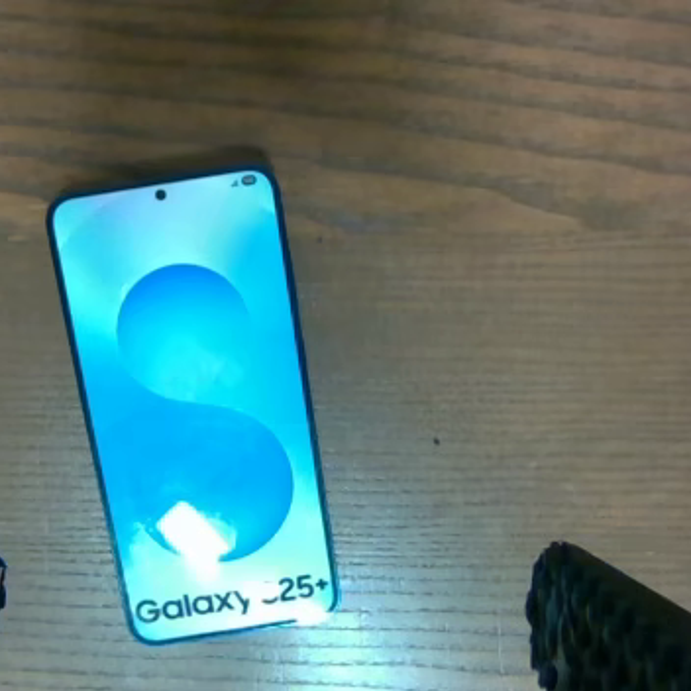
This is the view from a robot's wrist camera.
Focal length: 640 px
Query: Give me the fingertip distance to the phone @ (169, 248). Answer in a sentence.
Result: The phone sits 13.1cm from the gripper's fingertips.
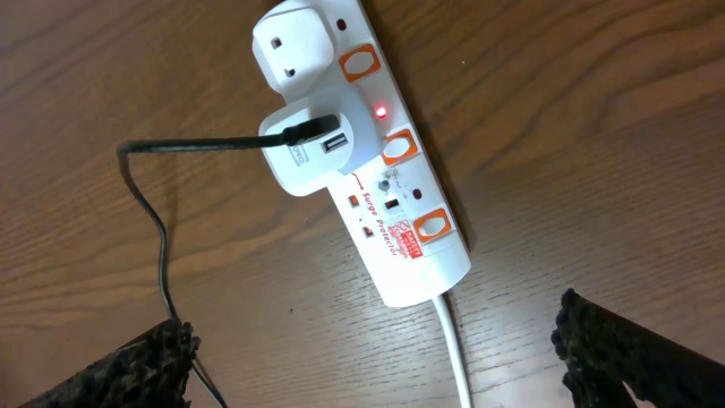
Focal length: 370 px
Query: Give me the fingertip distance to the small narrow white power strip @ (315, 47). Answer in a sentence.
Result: The small narrow white power strip @ (315, 47) sits 17.3cm from the gripper's fingertips.
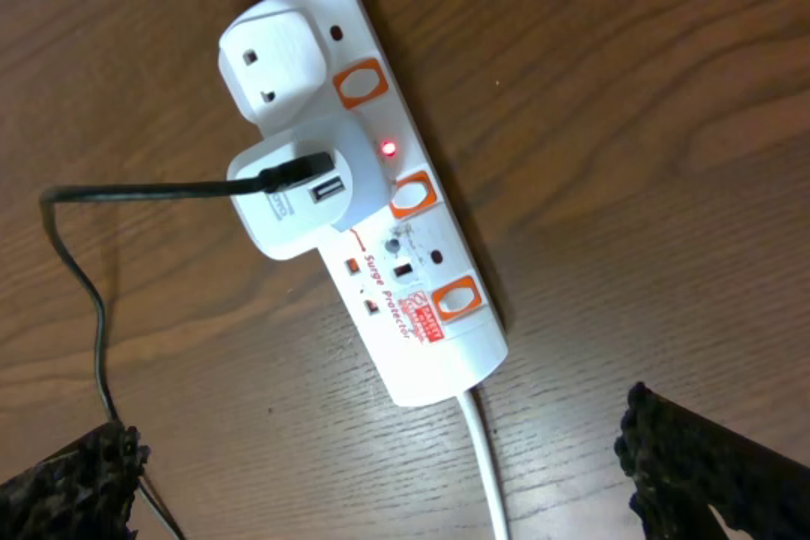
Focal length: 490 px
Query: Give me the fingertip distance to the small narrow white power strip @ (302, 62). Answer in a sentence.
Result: The small narrow white power strip @ (302, 62) sits 17.4cm from the gripper's fingertips.
